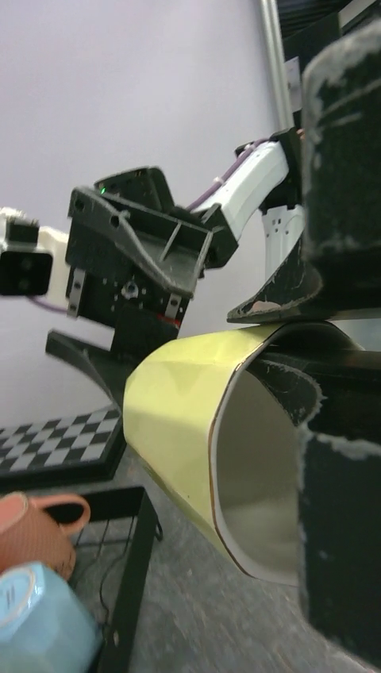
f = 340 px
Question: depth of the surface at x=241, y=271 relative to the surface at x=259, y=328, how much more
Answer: Around 0.746 metres

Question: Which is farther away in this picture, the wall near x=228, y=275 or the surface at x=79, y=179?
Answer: The wall near x=228, y=275

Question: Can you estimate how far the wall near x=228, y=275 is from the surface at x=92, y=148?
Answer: Around 0.409 metres

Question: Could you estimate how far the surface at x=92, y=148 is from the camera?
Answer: Around 0.692 metres

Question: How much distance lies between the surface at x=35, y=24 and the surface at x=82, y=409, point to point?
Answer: Around 0.772 metres

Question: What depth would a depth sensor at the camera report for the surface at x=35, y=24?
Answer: Around 0.617 metres

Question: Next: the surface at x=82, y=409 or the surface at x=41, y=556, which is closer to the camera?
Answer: The surface at x=41, y=556

